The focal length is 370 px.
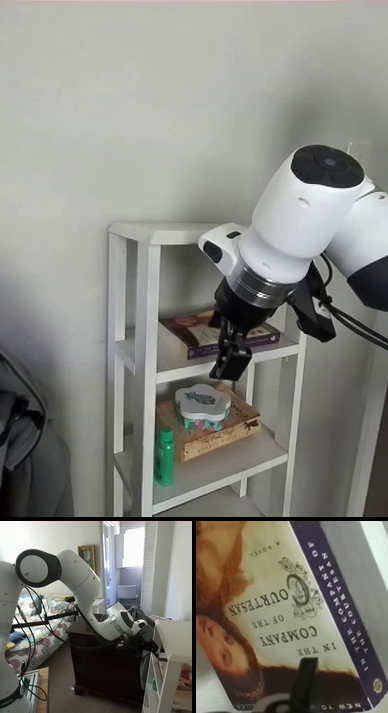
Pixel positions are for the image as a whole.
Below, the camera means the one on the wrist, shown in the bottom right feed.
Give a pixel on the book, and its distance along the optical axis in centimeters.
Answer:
(267, 590), 20.9 centimeters

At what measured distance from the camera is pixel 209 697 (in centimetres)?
34.7

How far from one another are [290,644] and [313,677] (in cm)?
7.9

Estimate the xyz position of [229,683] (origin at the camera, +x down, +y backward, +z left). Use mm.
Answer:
(48, -282, 45)

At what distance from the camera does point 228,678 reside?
27.9 centimetres

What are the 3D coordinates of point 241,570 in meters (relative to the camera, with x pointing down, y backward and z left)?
(-0.026, -0.217, 0.028)

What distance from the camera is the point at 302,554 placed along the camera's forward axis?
0.181 m

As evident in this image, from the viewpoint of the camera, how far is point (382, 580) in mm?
171

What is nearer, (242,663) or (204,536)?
(204,536)

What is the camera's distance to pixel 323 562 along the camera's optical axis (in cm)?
18.4

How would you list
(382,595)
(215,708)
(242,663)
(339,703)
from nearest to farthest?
(382,595), (339,703), (242,663), (215,708)

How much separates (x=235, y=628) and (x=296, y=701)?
0.424ft

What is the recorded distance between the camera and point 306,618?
197 millimetres

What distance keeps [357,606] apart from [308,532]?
0.145ft

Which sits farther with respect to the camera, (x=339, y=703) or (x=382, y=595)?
(x=339, y=703)

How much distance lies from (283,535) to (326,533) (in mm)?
21

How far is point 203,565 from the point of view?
0.239 m

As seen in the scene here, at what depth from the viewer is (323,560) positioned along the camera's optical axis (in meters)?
0.184
